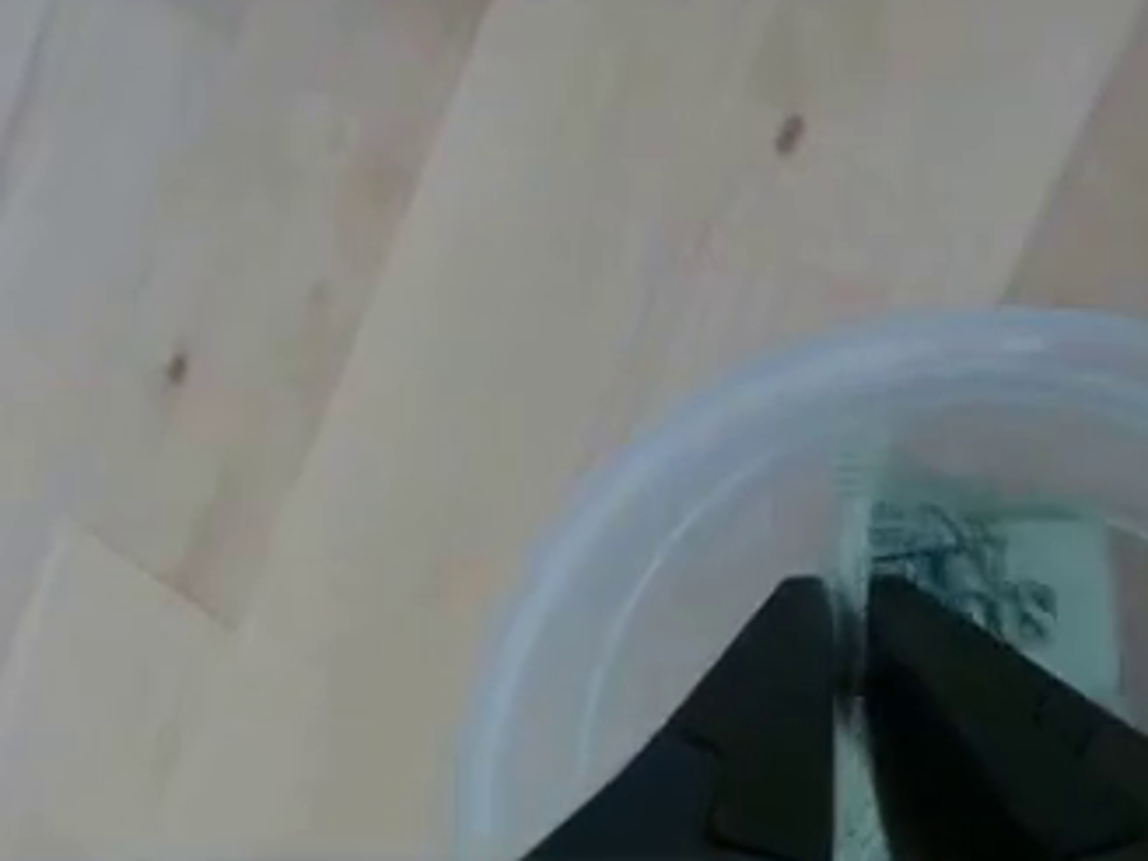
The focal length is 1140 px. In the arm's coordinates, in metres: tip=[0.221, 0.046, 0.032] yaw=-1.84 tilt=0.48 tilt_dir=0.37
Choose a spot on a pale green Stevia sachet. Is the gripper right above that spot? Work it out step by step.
Pale green Stevia sachet: at (999, 586)
Going straight down, the gripper lands at: (908, 567)
Gap right in the image ≈ 0.012 m
Gap up in the image ≈ -0.002 m
Image right, in the arm's axes = (cos(yaw), sin(yaw)) = (cos(-1.84), sin(-1.84)) = (-0.266, -0.964)
Image up, in the arm's axes = (-sin(yaw), cos(yaw)) = (0.964, -0.266)
Move = gap right × image right + gap up × image up = 0.012 × (-0.266, -0.964) + (-0.002) × (0.964, -0.266) = (-0.005, -0.011) m
New position = tip + move = (0.221, 0.046) + (-0.005, -0.011) = (0.216, 0.035) m
Length of the move = √((-0.005)² + (-0.011)²) = 0.012 m
Lined up (within 0.02 m)? 0.012 < 0.02, so yes
